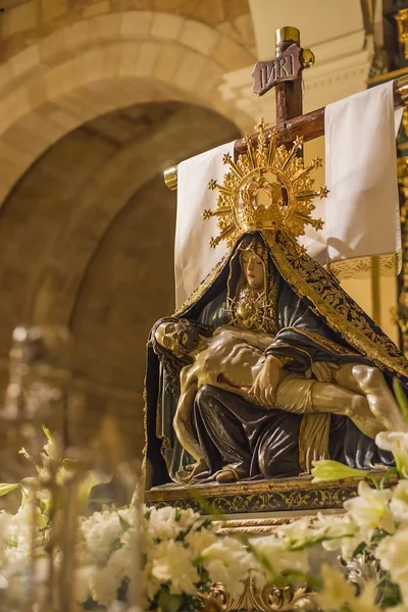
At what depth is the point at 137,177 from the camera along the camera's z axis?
46.6ft

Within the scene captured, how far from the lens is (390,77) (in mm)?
8633

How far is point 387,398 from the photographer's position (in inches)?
191

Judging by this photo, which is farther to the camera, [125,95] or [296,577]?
[125,95]

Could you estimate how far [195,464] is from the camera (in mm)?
5531

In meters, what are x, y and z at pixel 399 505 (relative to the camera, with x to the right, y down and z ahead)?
(0.32, 0.33, 3.25)

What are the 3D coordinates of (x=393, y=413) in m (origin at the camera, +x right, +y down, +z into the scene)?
(0.46, 0.26, 4.82)

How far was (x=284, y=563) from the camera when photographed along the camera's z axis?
3.49 metres

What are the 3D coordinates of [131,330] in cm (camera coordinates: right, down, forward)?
(-55, 19, 1507)

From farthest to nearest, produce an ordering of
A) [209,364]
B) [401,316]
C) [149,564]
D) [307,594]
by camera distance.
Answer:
[401,316] > [209,364] > [307,594] > [149,564]

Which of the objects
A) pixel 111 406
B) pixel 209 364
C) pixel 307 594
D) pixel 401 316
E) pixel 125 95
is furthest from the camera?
pixel 111 406

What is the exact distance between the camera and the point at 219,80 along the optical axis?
10203 millimetres

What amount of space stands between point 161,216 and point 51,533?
40.4ft

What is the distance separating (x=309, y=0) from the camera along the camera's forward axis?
9023 mm

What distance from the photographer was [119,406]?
48.1 ft

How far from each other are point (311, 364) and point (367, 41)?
3.84 metres

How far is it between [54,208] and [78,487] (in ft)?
37.0

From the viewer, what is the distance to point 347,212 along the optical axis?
604cm

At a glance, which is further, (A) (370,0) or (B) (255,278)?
(A) (370,0)

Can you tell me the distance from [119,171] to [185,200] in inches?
287

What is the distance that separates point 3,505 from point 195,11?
400 cm

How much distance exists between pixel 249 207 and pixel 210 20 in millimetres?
4855

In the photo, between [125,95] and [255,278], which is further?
[125,95]
